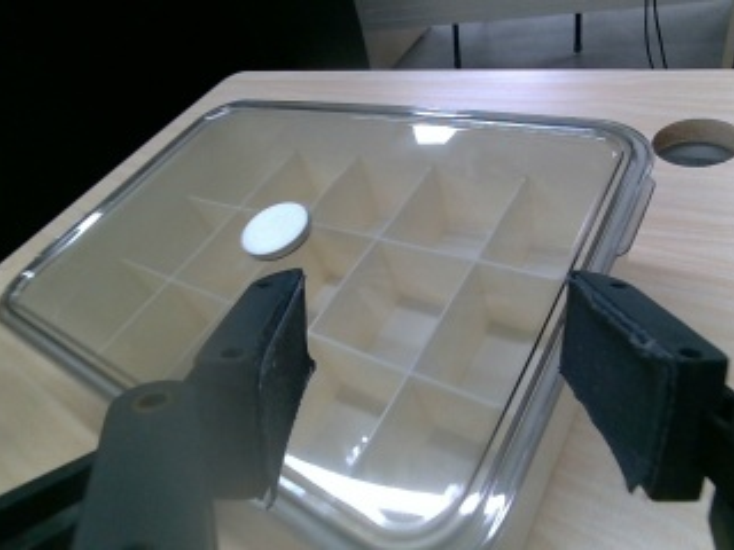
Query: Out of the spot at pixel (556, 271) and the spot at pixel (443, 450), which is closer in? Reply in plain English.
Result: The spot at pixel (443, 450), by the look of it.
Query: The spot at pixel (164, 191) — depth? Reply in plain English.
Result: Depth: 343 millimetres.
Query: Less than 100 millimetres between the lens and the spot at pixel (558, 285)? Answer yes or no.
Result: No.
Query: From the camera's point of view, which is nearer: the spot at pixel (638, 63) or the spot at pixel (563, 260)? Reply in plain English.
Result: The spot at pixel (563, 260), I think.
Query: what depth is the spot at pixel (707, 244) at
Reply in plain English.
Result: I'd estimate 251 millimetres.
